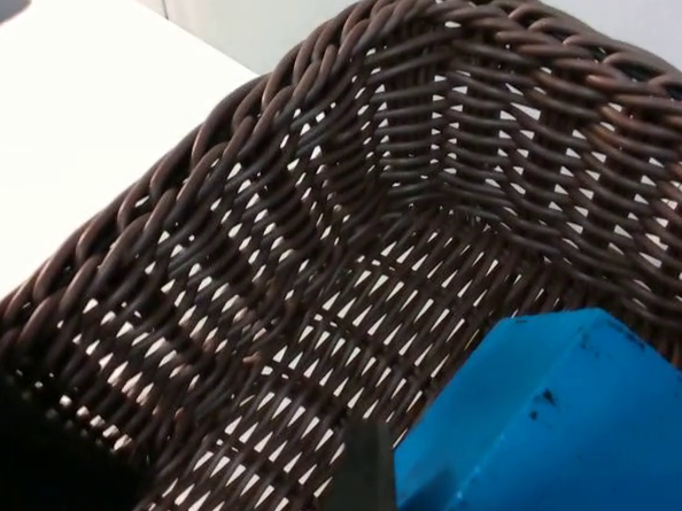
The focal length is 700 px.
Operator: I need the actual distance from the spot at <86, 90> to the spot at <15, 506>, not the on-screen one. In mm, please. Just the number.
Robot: 470
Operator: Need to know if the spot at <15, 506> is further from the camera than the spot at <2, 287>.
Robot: nope
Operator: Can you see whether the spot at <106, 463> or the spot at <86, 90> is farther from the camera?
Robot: spot at <86, 90>
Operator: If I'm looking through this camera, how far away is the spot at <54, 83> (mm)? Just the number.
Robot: 572
